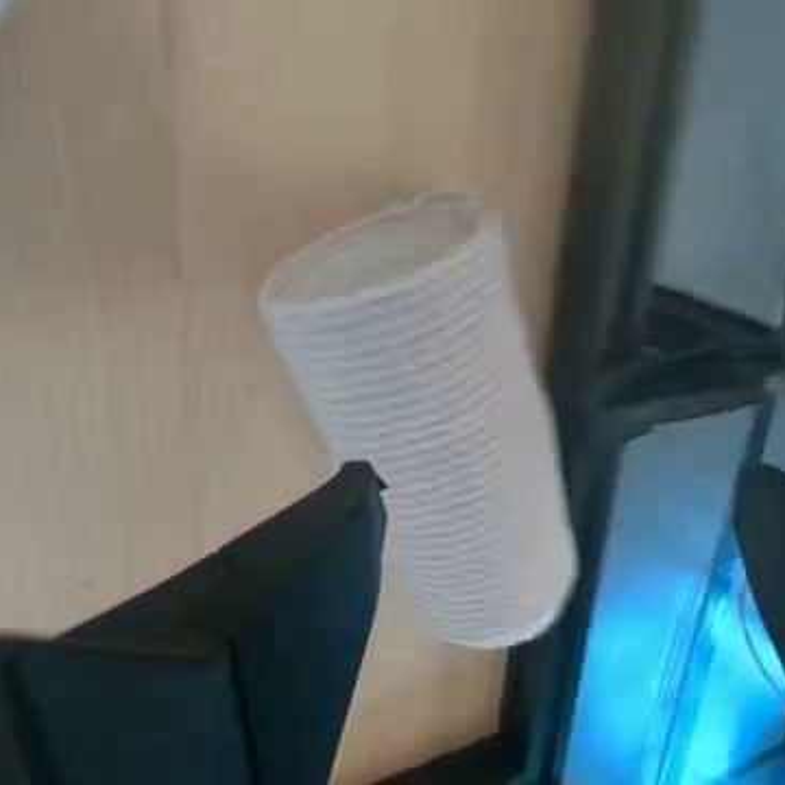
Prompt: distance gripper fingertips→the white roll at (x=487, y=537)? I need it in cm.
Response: 5.7 centimetres

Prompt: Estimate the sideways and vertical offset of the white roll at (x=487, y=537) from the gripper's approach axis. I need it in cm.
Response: 1.0 centimetres left and 3.3 centimetres down

